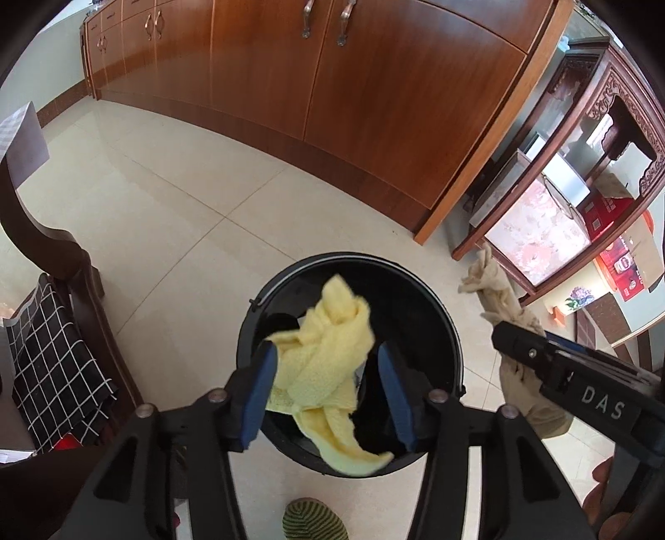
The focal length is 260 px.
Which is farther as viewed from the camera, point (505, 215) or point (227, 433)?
point (505, 215)

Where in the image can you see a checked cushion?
(54, 357)

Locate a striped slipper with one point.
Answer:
(314, 521)

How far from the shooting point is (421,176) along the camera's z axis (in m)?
0.52

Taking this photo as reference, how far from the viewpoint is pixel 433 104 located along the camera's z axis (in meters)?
0.38

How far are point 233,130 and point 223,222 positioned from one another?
389 mm

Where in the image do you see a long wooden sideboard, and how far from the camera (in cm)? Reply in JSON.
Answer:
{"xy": [333, 104], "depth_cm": 48.4}

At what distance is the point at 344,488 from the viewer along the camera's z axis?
0.36m

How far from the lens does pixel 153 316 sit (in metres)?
0.43

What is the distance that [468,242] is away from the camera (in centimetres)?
59.2

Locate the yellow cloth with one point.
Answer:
[328,345]

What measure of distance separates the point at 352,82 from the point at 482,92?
272 mm

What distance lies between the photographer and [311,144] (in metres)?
0.61

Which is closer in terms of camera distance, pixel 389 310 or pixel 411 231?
pixel 389 310

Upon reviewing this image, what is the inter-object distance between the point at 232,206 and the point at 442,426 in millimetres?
648

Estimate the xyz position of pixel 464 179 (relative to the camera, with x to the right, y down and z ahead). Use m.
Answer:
(0.301, -0.223, 0.454)

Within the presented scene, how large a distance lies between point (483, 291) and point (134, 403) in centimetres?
45.5

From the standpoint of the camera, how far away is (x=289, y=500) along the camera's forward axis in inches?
13.02

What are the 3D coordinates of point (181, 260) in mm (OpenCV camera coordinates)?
(-322, -50, 504)

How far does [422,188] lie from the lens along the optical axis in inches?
21.45

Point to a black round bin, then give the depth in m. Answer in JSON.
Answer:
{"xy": [353, 256], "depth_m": 0.288}

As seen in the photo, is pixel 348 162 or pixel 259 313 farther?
pixel 348 162
